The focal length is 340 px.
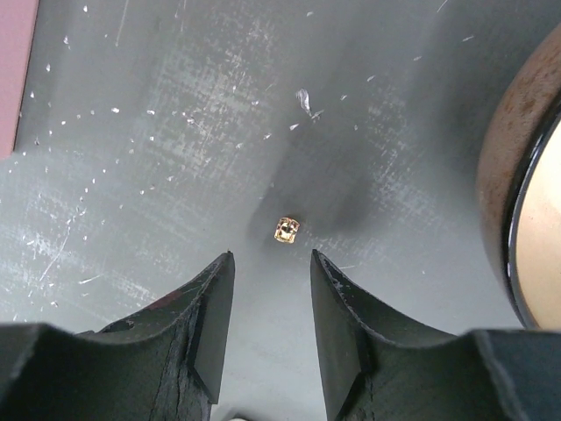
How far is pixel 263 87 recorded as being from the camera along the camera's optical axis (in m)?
0.136

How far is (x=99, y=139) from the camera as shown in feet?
0.503

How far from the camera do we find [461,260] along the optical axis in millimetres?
161

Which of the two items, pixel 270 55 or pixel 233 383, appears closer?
pixel 270 55

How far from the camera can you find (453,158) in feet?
0.462

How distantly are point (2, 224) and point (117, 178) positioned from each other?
0.077m

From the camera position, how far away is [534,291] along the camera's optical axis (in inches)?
3.96

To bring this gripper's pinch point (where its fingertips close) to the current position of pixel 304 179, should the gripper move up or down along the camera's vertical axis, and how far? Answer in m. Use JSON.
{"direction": "up", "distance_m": 0.035}

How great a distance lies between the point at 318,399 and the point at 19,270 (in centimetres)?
19.3

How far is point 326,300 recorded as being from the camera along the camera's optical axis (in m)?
0.103

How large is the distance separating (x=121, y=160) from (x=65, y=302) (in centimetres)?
10.3

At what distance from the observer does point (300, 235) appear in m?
0.164

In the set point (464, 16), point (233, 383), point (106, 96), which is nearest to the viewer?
point (464, 16)

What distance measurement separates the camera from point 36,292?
200 mm

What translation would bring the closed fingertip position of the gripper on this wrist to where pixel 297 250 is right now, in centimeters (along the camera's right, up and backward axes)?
(1.2, 0.2, -1.9)

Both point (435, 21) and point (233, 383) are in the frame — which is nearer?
point (435, 21)

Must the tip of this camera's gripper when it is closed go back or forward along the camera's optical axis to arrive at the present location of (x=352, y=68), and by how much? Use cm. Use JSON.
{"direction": "back", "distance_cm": 1.9}

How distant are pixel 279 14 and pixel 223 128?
0.049 meters

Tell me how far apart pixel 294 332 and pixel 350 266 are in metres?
0.054

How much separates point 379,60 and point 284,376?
0.588 ft

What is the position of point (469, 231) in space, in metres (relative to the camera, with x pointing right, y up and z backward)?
(0.085, -0.008, -0.154)

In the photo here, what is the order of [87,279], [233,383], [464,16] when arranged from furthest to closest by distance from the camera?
[233,383] > [87,279] > [464,16]

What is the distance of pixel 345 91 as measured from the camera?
13.4 cm

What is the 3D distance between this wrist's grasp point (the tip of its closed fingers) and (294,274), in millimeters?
29

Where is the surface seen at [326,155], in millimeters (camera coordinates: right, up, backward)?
(20, 24, -146)

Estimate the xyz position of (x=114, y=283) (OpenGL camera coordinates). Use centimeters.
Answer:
(-9.2, -3.9, -19.0)

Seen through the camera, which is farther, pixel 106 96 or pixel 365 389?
pixel 106 96
